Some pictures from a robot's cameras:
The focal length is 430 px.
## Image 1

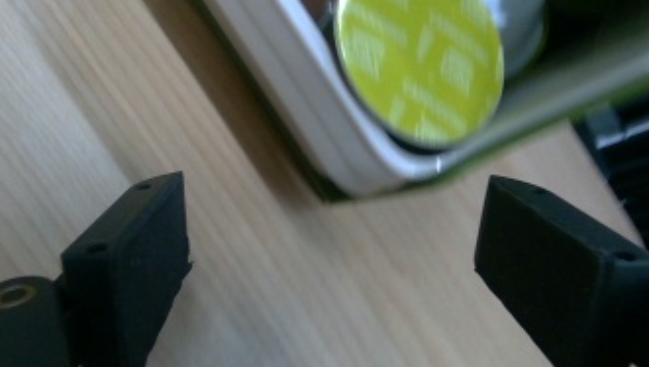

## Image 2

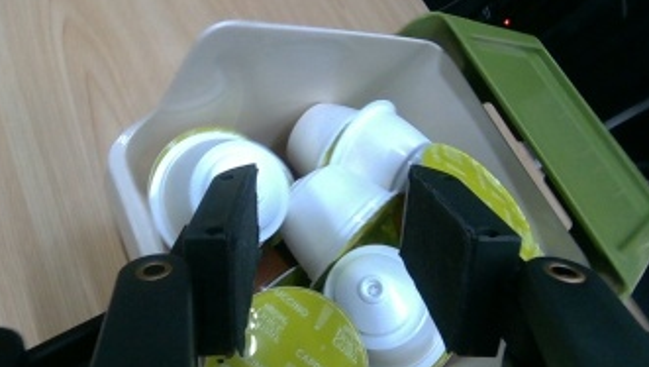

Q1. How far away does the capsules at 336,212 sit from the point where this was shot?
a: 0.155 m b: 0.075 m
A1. a

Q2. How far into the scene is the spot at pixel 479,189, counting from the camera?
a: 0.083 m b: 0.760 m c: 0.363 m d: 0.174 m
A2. d

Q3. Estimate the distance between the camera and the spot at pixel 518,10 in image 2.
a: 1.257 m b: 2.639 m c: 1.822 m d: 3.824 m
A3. c

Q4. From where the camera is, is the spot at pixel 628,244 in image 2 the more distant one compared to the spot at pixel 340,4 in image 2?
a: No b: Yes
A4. a

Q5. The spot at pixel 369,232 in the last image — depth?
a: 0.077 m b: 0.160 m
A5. b

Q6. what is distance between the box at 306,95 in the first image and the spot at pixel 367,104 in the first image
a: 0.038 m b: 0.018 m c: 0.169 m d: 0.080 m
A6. b

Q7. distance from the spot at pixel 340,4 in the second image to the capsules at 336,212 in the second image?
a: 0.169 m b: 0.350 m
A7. b

